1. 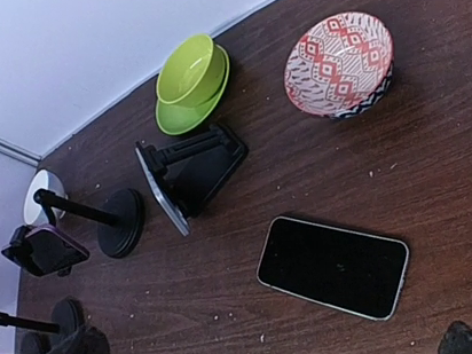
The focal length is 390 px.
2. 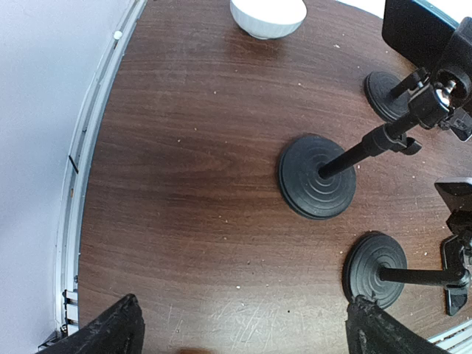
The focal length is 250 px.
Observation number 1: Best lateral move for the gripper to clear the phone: left.
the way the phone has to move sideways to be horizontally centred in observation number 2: left.
